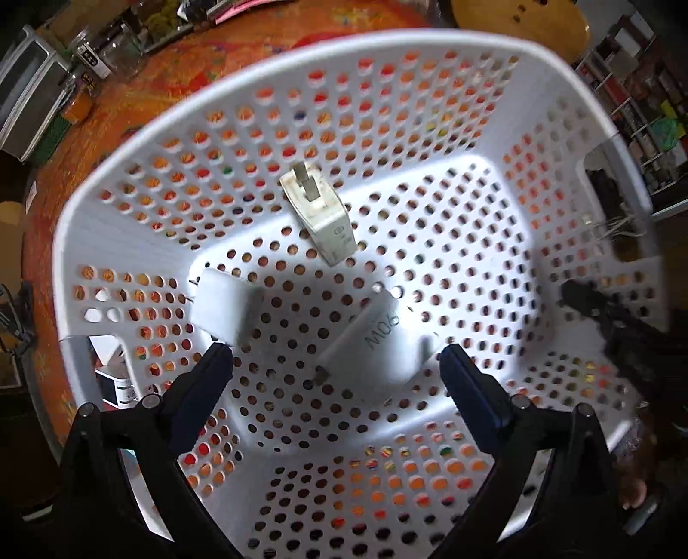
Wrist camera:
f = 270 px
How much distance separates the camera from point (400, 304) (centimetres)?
15.9 centimetres
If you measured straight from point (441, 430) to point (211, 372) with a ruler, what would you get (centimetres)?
15.6 centimetres
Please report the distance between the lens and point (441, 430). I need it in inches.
6.0 inches
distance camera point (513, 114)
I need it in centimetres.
13.0 centimetres
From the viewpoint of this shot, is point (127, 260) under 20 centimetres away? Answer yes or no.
yes
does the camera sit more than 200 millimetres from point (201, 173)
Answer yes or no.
no
